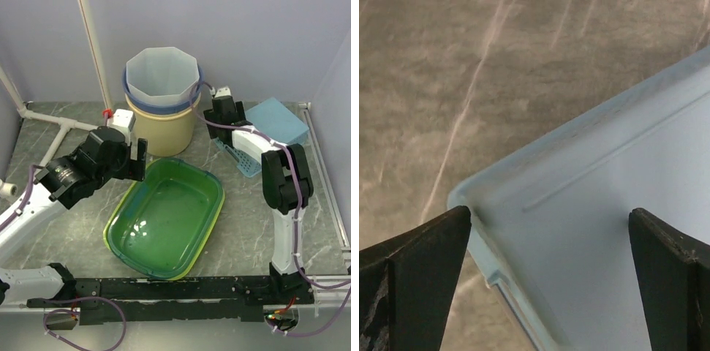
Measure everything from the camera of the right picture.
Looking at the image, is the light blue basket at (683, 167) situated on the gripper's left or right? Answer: Confirmed: right.
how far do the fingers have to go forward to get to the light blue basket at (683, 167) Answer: 3.0 cm from the fingertips.
